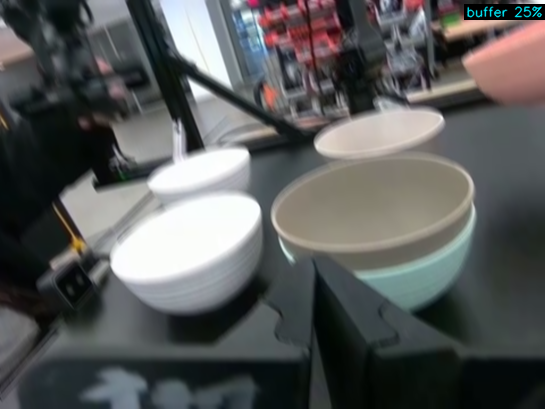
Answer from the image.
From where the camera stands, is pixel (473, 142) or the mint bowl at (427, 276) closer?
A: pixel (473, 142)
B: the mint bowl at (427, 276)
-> B: the mint bowl at (427, 276)
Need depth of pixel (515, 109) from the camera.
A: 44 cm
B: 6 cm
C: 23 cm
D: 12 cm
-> A: 44 cm
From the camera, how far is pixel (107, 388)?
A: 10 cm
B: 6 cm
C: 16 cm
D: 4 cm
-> D: 4 cm
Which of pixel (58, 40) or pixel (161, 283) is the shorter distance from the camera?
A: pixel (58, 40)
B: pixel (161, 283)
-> B: pixel (161, 283)
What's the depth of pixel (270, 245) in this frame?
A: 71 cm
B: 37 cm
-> B: 37 cm
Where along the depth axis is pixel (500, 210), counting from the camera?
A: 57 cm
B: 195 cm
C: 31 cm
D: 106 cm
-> C: 31 cm
